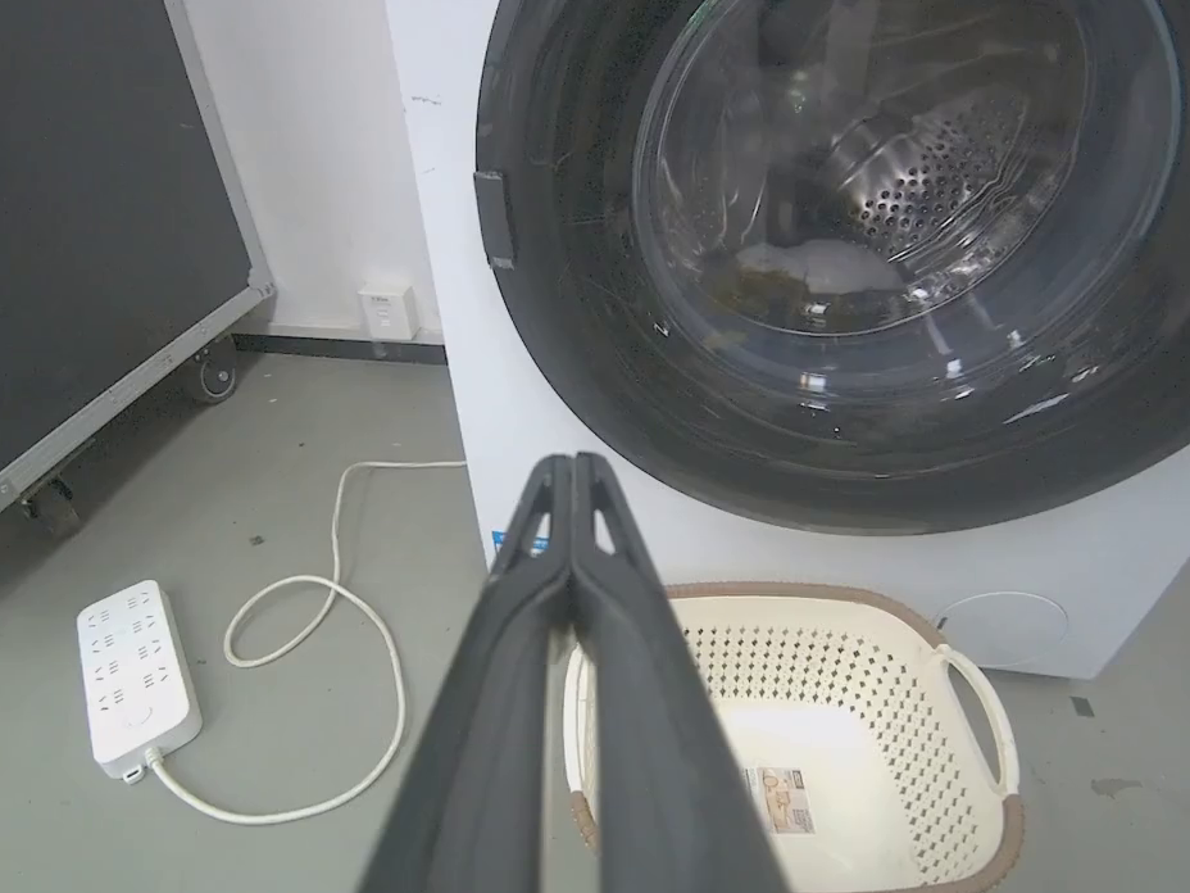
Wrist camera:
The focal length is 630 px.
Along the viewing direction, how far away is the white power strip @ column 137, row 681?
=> ~65.7 cm
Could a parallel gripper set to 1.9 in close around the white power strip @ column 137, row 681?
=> No
